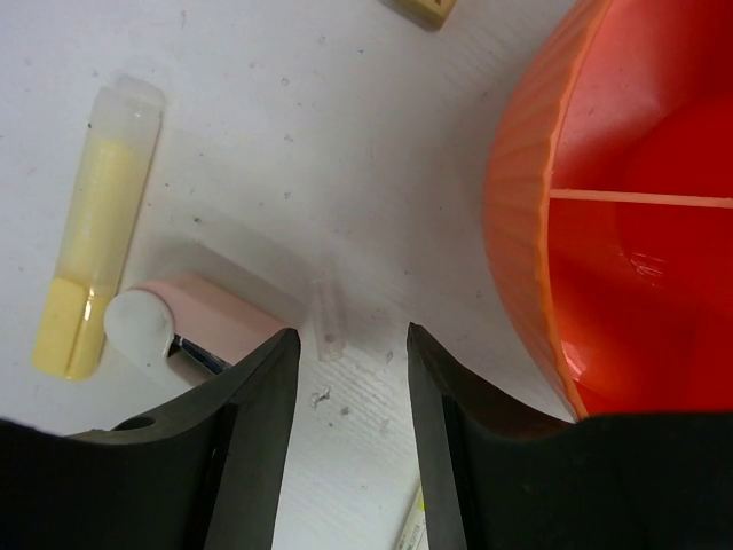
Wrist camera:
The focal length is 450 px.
the surface at [375, 282]–the surface at [491, 85] distance: 8.4 cm
the surface at [442, 439] depth: 7.0 cm
point-to-point distance the surface at [475, 211]–the surface at [439, 175]: 1.9 cm
foreground pick, the surface at [439, 175] vs the surface at [284, 529]: the surface at [439, 175]
camera range to the surface at [375, 282]: 17.8 cm
